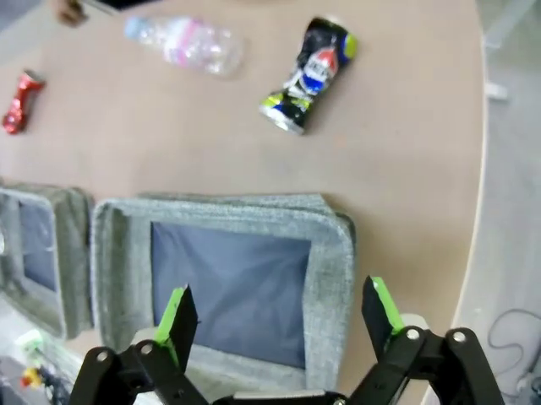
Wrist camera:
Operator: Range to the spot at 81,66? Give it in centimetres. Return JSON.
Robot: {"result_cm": 39.9}
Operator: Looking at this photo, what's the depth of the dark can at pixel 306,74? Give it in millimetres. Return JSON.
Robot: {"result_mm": 263}
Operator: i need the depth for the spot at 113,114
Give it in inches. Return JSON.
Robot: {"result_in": 15.0}
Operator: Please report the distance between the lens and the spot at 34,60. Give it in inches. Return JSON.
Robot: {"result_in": 17.6}
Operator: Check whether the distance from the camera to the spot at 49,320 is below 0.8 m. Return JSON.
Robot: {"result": true}
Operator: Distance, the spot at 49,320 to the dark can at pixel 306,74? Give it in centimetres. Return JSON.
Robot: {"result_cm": 53.1}
